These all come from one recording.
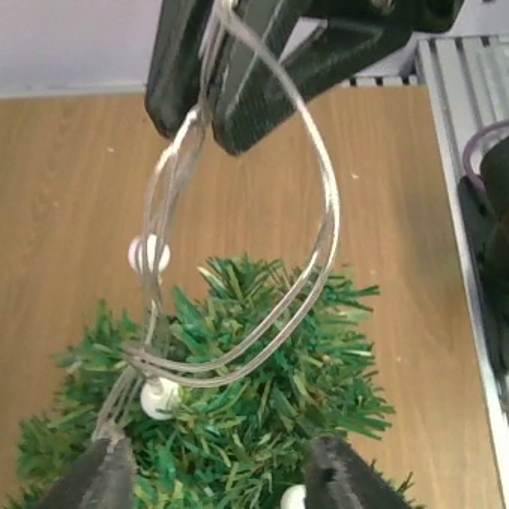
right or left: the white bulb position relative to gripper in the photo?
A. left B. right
A. left
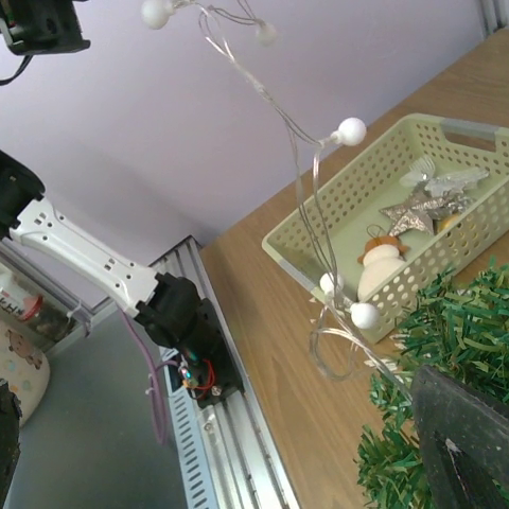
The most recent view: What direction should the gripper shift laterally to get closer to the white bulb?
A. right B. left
A. right
